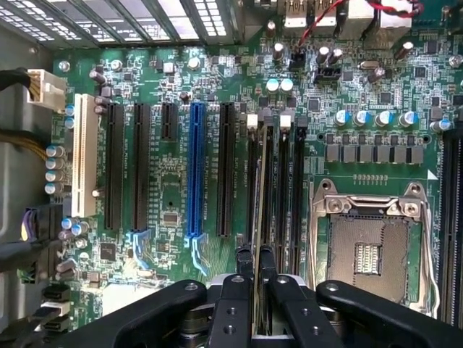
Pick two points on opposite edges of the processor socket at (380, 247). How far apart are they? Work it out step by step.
Physical size ≈ 7.4 cm
Endpoints: (310, 246), (431, 249)
Size in pixels = √((431 - 310)² + (249 - 246)²) = 121 px
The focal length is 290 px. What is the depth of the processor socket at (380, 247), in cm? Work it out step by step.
Depth = focal length × physical size / size in pixels = 290 × 7.4 / 121 = 17.7 cm
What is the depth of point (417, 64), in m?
0.182
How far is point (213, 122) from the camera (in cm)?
19.9
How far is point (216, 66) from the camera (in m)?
0.199
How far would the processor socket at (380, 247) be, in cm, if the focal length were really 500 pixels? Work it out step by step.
Depth = focal length × physical size / size in pixels = 500 × 7.4 / 121 = 30.6 cm
